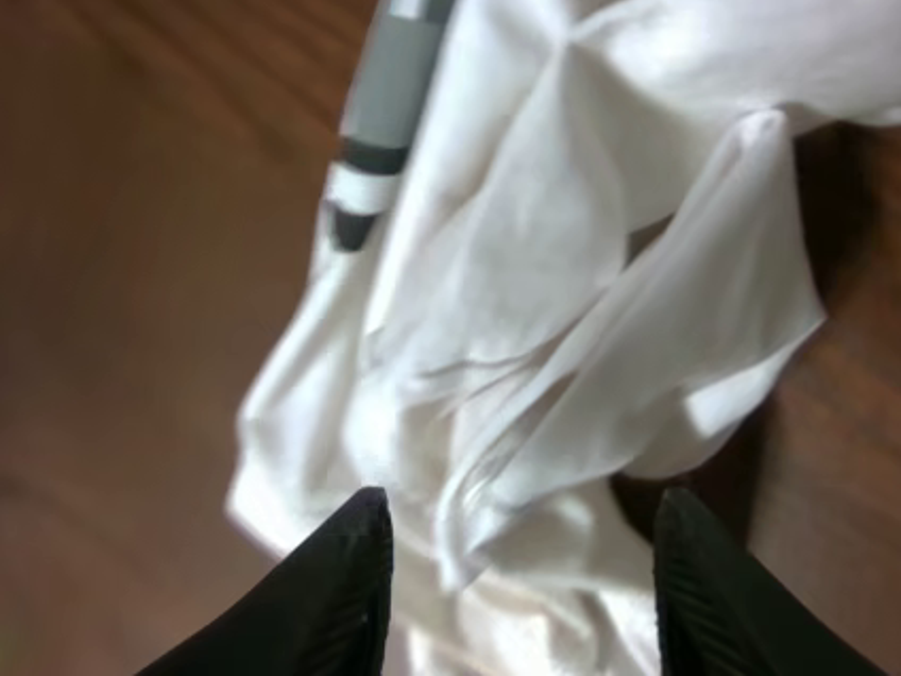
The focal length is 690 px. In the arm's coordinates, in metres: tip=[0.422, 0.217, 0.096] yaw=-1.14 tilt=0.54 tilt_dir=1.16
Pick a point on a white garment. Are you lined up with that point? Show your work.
White garment: at (504, 364)
Where the gripper would land: (593, 476)
Error right in the image ~ -0.018 m
Error up in the image ~ 0.019 m
Image right, in the arm's axes = (cos(yaw), sin(yaw)) = (cos(-1.14), sin(-1.14)) = (0.418, -0.909)
Image up, in the arm's axes = (-sin(yaw), cos(yaw)) = (0.909, 0.418)
Move = error right * image right + error up * image up = -0.018 * (0.418, -0.909) + 0.019 * (0.909, 0.418) = (0.010, 0.024) m
Goal = tip + move = (0.422, 0.217) + (0.010, 0.024) = (0.432, 0.241) m
Distance to move = sqrt(0.010**2 + 0.024**2) = 0.026 m
Lined up (within 0.02 m)? 0.026 >= 0.02, so no
